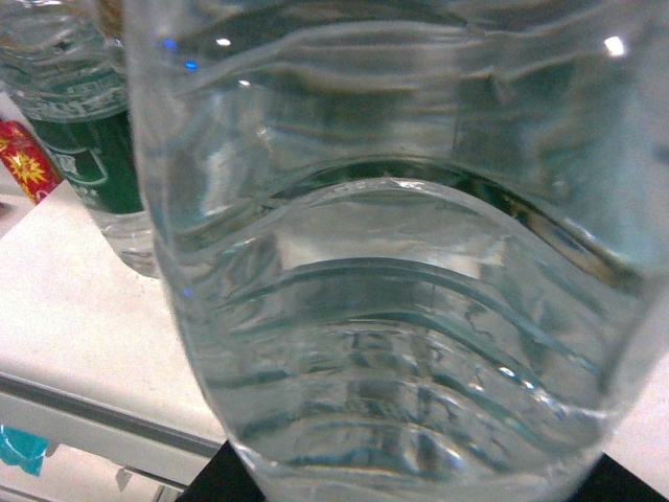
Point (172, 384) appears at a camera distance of 22.1 centimetres.
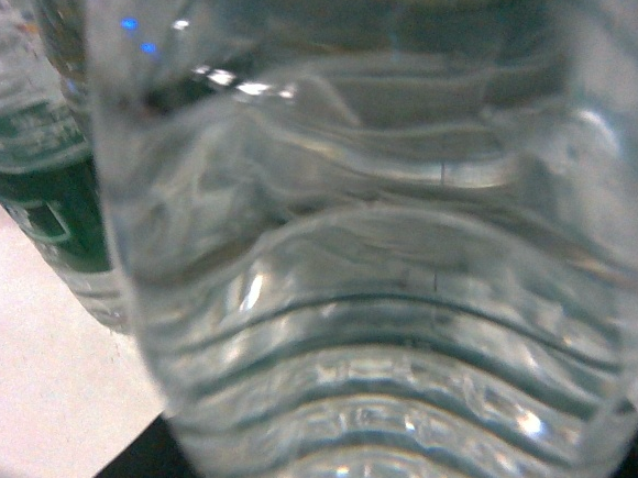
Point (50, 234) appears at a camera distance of 15.8 centimetres.
